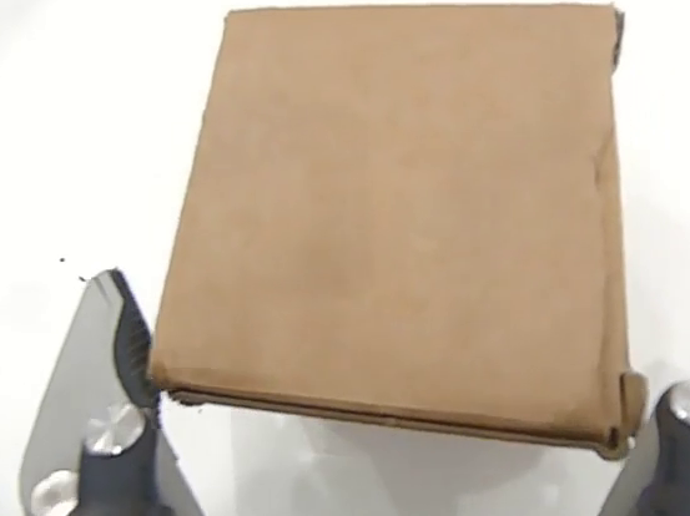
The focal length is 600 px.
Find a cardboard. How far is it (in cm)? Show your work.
Pixel: (397, 239)
Edge pixels: (190, 177), (622, 233)
Span in pixels = sqrt((622 - 190)^2 + (233 - 177)^2) = 436 px
Physical span ≈ 7.8 cm
Distance = focal length * physical span / span in pixels = 600 * 7.8 / 436 = 10.7 cm
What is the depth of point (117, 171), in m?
0.209
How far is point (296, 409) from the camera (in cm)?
9.8
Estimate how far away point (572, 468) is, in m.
0.165
